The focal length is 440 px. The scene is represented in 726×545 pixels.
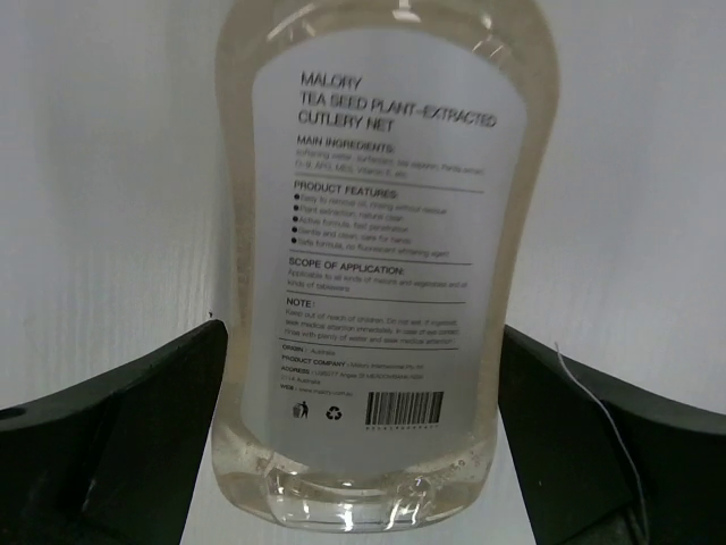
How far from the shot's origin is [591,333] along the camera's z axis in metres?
0.17

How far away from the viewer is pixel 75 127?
14.4 centimetres

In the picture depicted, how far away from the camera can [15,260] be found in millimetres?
152

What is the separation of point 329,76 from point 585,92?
0.10 metres

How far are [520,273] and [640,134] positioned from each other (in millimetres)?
65

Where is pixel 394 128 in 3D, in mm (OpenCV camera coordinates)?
(7, -35, 105)

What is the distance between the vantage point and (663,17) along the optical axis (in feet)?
0.49

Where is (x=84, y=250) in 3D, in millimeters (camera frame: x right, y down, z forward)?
(-98, -9, 153)

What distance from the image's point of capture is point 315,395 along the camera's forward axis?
0.12m

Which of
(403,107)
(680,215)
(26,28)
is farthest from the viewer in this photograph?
(680,215)

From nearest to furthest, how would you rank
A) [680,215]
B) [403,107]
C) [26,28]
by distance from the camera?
[403,107] < [26,28] < [680,215]

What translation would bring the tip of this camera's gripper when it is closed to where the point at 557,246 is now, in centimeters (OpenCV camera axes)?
(7.4, -3.0, 1.5)

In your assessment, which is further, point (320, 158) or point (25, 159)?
point (25, 159)

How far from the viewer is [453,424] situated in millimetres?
124

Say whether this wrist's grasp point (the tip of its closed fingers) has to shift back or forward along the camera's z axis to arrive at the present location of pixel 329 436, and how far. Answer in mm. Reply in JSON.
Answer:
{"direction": "back", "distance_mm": 29}

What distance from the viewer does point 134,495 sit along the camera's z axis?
0.09 m

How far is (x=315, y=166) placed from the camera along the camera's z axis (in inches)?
4.15

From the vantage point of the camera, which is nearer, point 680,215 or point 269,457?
point 269,457

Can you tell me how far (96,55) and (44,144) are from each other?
0.03 metres

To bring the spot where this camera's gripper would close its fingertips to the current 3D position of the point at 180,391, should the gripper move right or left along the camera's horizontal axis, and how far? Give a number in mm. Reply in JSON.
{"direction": "left", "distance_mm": 45}

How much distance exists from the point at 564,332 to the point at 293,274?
11.5 centimetres

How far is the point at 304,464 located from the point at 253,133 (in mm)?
89

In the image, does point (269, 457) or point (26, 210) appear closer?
point (269, 457)

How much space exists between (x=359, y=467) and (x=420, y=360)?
0.04 metres

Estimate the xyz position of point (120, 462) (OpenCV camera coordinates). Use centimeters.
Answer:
(-4.7, 3.6, 8.5)

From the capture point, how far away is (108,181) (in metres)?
0.15

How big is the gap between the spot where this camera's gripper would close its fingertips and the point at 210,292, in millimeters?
56
